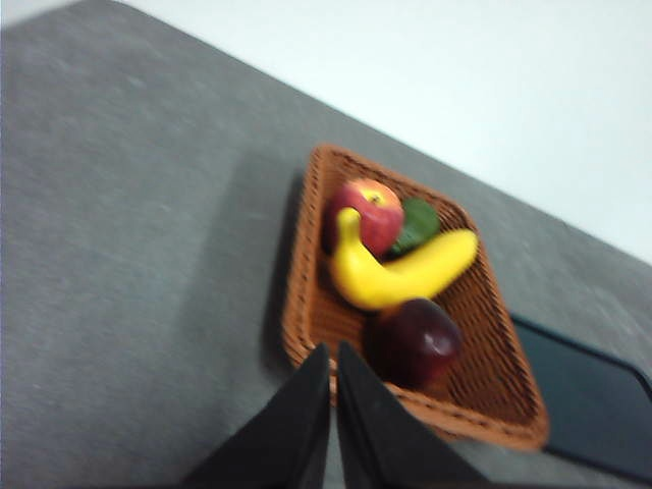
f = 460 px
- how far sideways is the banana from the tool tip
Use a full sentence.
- The left-right offset of the banana with respect to the end effector is 5.3 centimetres to the right.
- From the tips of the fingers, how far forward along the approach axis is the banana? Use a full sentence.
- The approach-axis offset between the TCP and the banana is 23.9 centimetres.
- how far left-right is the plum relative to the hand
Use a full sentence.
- Lining my fingers up with the plum takes a sideways move of 5.3 centimetres to the right.
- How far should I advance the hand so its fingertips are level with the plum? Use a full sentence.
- Along the gripper's pointing direction, the plum lies ahead of the fingertips by 16.9 centimetres.
